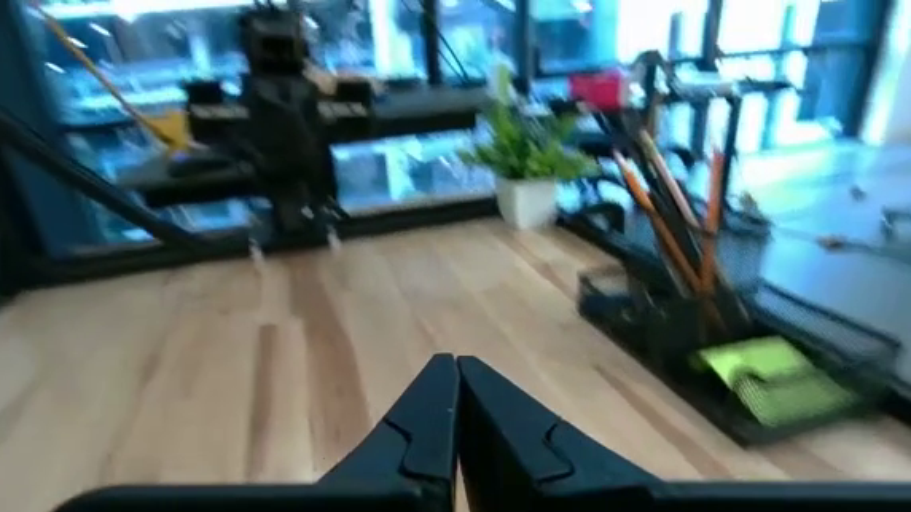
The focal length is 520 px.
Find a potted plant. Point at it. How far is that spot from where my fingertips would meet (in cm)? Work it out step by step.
Where the fingertips would meet: at (460, 376), depth ≈ 10.9 cm
Potted plant: at (526, 157), depth ≈ 66.8 cm
Forward = object depth - fingertip depth = 66.8 - 10.9 = 55.9 cm
Right of the fingertips ≈ 14.0 cm
Down from the fingertips ≈ -18.9 cm
Straight-line distance = √(forward² + right² + down²) = √(55.9² + 14.0² + (-18.9)²) = 60.6 cm
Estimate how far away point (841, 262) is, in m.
2.47
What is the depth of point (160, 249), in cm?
71.7
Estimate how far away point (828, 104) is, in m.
3.63
